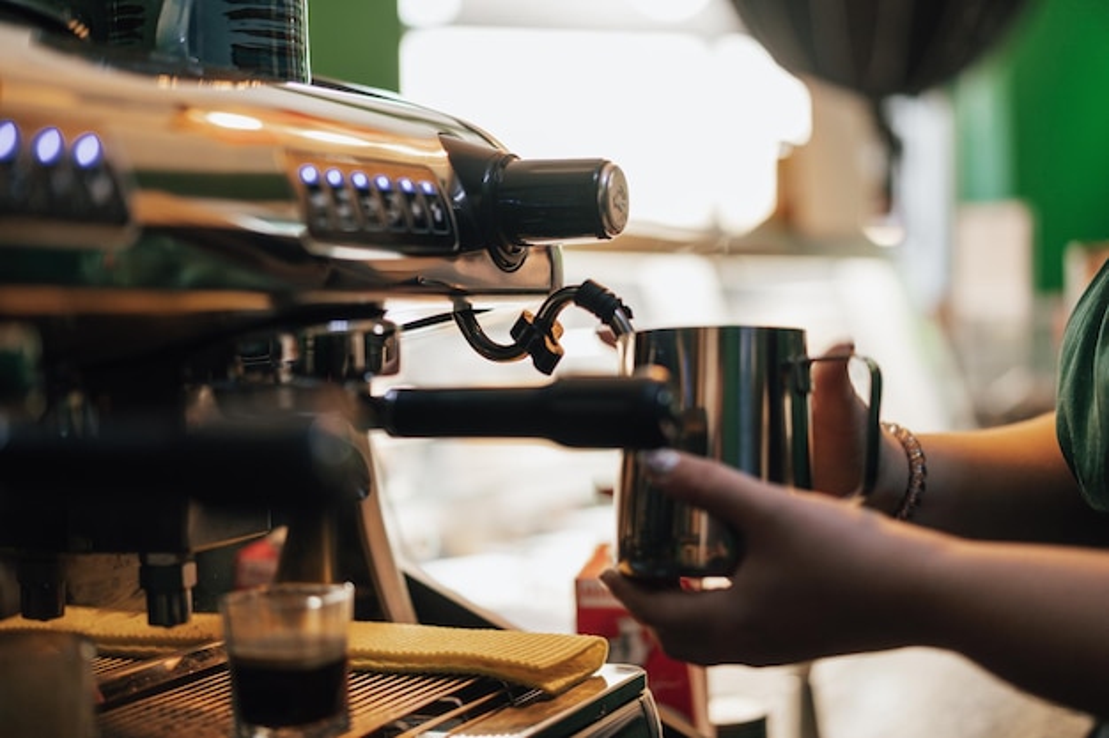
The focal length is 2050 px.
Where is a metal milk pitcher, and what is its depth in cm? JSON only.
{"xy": [723, 429], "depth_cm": 87.0}
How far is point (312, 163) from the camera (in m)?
0.842
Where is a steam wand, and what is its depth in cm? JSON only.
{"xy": [546, 326], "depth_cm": 98.0}
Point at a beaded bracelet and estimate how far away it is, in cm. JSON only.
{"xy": [913, 469], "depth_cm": 118.5}
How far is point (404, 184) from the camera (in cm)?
88.4
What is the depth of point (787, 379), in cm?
88.5
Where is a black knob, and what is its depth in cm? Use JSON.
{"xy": [534, 199], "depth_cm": 93.9}
